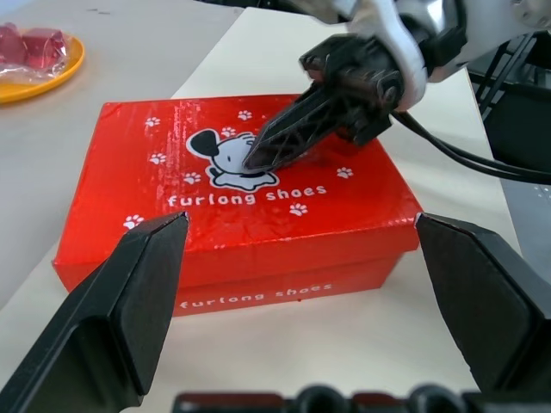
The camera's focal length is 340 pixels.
Using depth, how far is point [532, 381] from point [278, 372]?
A) 30.8 cm B) 57.7 cm C) 16.5 cm
C
the camera and point [532, 381] less than 4 cm apart?
A) Yes B) No
B
How far back from the lens is point [313, 61]?
A) 26.5 cm B) 18.2 cm
B
Does point [278, 372] lie beyond 8 cm of the camera?
A) No B) Yes
B
What distance separates point [466, 206] from the camera?
A) 30.1 cm B) 57.1 cm
A
Which is nearer to the camera, would you say: point [447, 300] or point [252, 339]?
A) point [252, 339] B) point [447, 300]
B
the camera and point [246, 161] less than 9.3 cm apart?
A) No B) Yes
A
